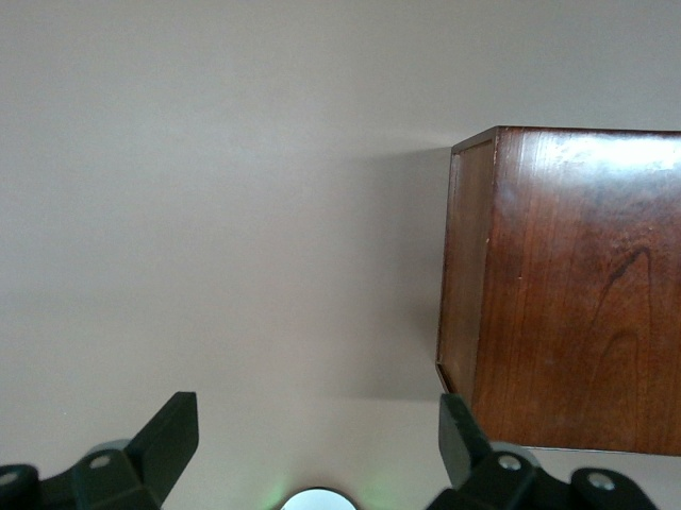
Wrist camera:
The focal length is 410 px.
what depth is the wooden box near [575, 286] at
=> About 422 mm from the camera.
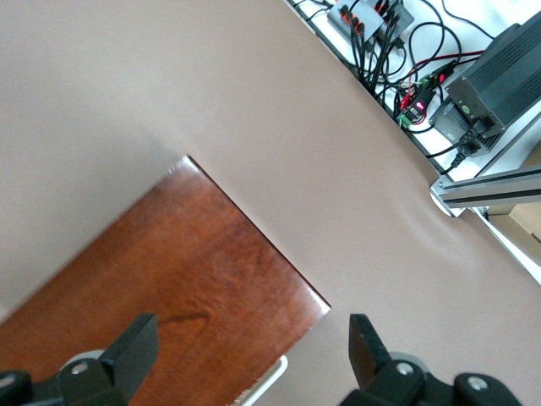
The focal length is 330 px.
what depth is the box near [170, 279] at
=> About 387 mm from the camera.
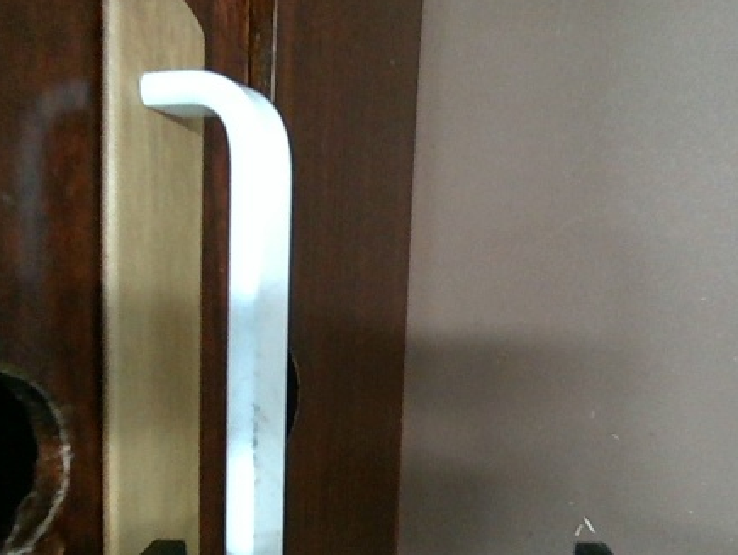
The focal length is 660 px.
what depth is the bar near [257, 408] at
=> About 142 mm from the camera.
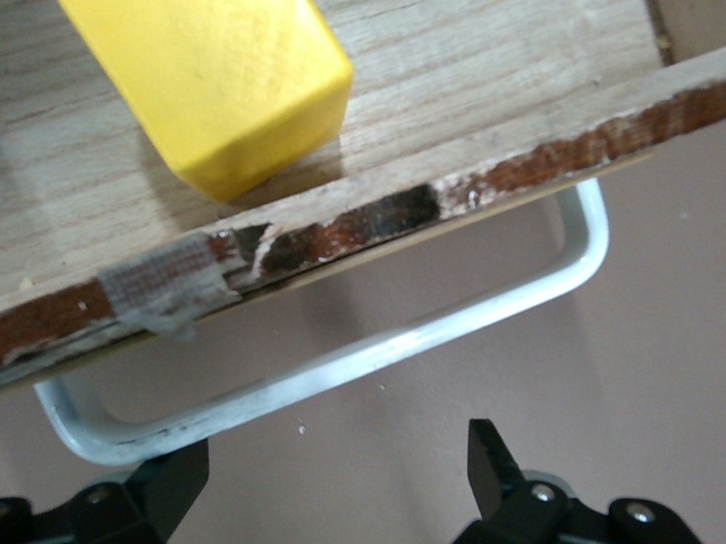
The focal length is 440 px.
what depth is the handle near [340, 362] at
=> About 127 mm from the camera.
